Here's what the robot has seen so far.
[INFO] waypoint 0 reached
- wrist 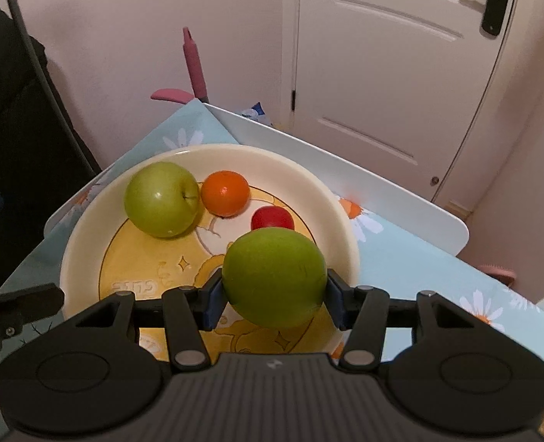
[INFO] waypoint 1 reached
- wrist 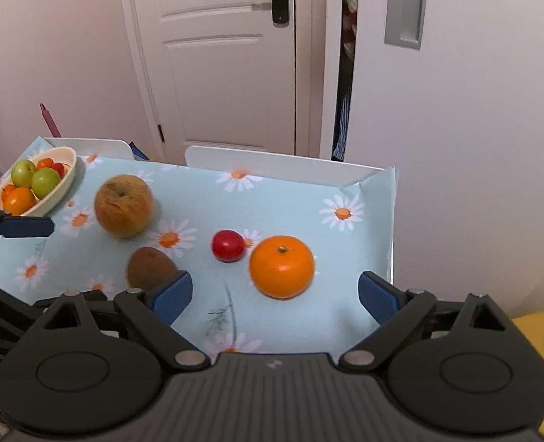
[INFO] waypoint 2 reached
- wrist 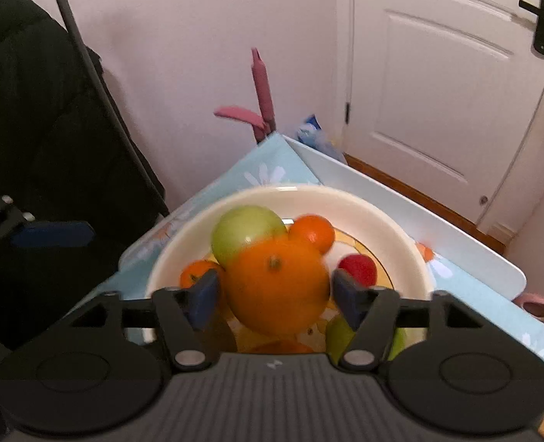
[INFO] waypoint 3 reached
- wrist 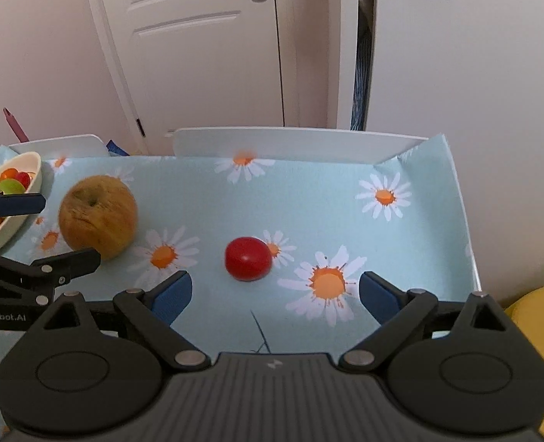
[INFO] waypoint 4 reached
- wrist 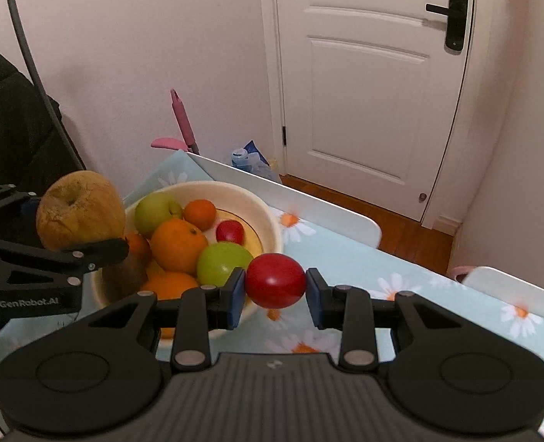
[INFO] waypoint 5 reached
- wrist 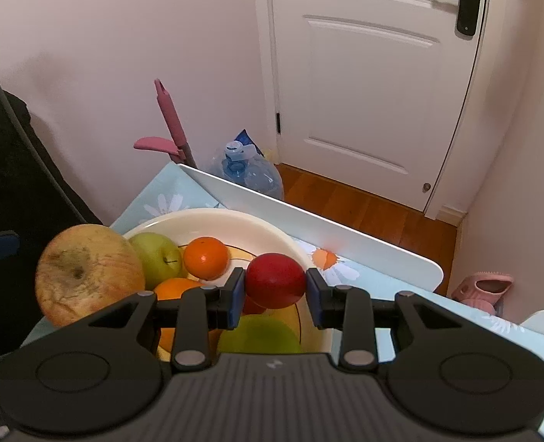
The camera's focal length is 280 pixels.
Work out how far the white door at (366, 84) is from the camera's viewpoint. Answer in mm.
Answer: 934
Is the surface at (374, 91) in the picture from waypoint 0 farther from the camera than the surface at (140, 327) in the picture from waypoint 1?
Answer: Yes.
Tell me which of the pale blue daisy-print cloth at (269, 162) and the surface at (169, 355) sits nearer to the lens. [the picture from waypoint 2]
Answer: surface at (169, 355)
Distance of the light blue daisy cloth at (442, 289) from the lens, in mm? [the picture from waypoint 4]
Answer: 244
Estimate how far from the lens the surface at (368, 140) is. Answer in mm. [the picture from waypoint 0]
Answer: 1166
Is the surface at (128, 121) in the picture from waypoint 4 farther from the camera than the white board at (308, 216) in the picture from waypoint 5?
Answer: Yes.
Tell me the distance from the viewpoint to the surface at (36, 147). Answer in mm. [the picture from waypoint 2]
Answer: 305
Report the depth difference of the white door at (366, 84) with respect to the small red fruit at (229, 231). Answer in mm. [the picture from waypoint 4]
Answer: 696
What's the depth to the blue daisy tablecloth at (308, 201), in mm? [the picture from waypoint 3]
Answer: 252
